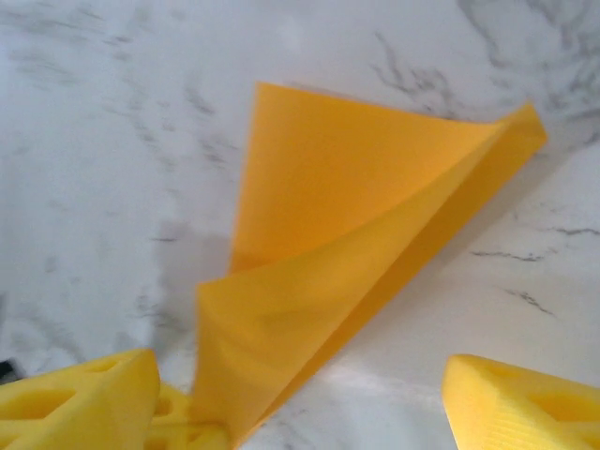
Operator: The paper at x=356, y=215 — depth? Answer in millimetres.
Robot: Maybe 119 millimetres.
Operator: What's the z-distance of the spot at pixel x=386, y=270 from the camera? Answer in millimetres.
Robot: The spot at pixel x=386, y=270 sits about 115 millimetres away.
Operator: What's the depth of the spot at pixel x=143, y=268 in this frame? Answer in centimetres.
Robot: The camera is 17.8 centimetres from the spot at pixel x=143, y=268.
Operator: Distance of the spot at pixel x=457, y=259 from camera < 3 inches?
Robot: no
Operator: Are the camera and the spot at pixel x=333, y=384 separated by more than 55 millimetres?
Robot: yes
